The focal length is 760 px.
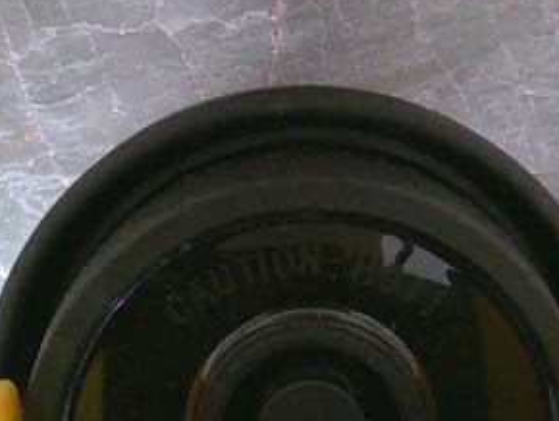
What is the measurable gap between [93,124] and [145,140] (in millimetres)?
117

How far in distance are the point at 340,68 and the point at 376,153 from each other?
0.372ft

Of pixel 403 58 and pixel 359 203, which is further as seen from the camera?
pixel 403 58

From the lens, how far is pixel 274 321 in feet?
0.29

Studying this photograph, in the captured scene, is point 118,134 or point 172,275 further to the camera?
point 118,134

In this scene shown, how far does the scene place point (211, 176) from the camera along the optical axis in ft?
0.30

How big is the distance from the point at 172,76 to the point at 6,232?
0.211 ft

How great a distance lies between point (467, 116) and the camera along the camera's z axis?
0.678 feet

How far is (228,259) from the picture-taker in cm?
8.9

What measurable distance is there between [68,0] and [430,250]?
151 millimetres

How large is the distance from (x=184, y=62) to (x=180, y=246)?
128 millimetres

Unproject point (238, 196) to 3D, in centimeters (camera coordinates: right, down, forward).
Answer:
(-0.5, -0.2, 8.6)

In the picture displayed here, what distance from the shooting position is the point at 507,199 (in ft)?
0.32

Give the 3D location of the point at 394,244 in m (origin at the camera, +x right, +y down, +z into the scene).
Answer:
(0.013, 0.004, 0.088)

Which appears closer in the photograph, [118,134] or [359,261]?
[359,261]

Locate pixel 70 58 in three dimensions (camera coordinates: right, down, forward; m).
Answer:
(-0.057, -0.042, 0.206)

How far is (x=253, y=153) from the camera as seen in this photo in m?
0.10

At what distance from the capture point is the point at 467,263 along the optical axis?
8.8cm

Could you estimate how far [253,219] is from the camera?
87 mm

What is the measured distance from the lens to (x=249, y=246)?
0.09 meters

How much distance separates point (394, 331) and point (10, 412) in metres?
0.05
